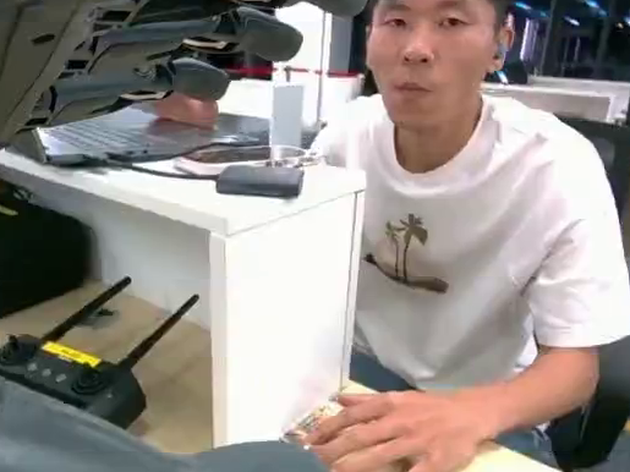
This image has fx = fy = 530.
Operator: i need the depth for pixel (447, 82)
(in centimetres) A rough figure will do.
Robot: 61 centimetres
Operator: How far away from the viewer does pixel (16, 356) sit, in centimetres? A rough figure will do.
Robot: 51 centimetres
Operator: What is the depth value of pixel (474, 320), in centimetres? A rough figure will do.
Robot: 78 centimetres
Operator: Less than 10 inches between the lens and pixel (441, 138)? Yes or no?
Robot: no
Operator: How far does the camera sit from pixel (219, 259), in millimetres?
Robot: 378 millimetres
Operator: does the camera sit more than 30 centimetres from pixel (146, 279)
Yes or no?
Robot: yes
